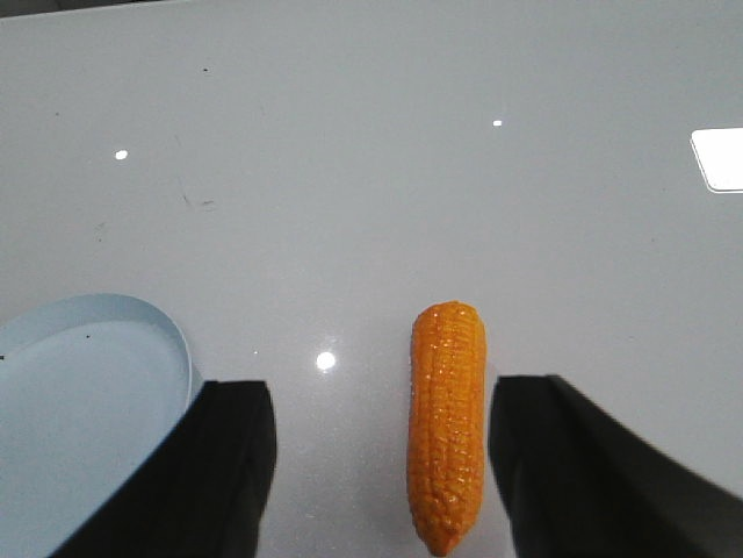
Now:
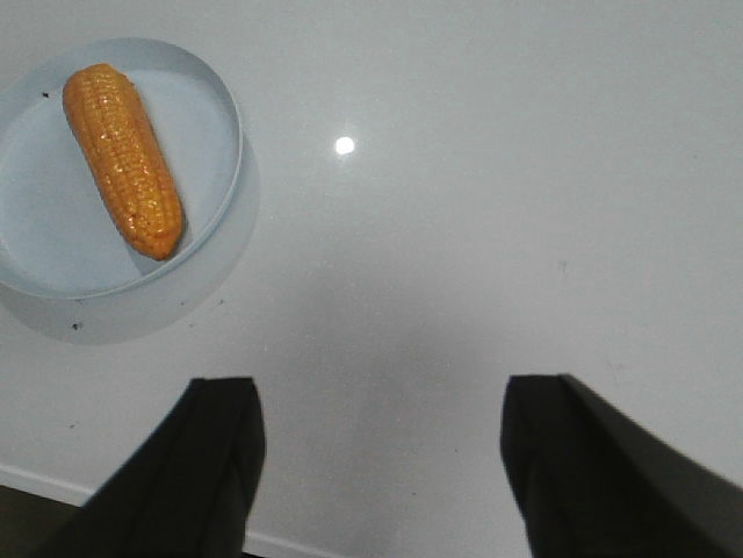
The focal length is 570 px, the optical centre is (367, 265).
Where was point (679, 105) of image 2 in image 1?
[603, 291]
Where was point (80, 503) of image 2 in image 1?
out of view
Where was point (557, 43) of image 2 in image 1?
[481, 251]
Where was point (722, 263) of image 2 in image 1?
[686, 441]
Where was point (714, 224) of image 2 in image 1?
[667, 402]
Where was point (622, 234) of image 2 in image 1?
hidden
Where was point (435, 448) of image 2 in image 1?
out of view
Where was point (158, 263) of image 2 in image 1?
hidden
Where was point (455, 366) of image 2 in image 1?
out of view
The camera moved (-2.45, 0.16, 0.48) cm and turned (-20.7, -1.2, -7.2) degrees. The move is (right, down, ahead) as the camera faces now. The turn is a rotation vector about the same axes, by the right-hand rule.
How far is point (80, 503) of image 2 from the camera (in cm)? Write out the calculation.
Match in image 1: out of view, so can't triangulate
Estimated depth ≈ 31.0 cm
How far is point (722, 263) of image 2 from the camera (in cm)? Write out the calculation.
Match in image 1: (686, 441)
Lens distortion: small
Corrected for the turn = (686, 441) rotated by (20.7, 1.2, 7.2) degrees = (673, 268)
Parallax in x = 673 − 722 = -49 px
Pixels from centre = 673 − 367 = 306 px
Depth = (focal length × move right − pixels from centre × move ahead) ÷ parallax = (570 × (-2.45) − 306 × 0.48) ÷ (-49) = (-1396.5 − 146.88) ÷ (-49) = -1543.38 ÷ (-49) = 31.5 cm
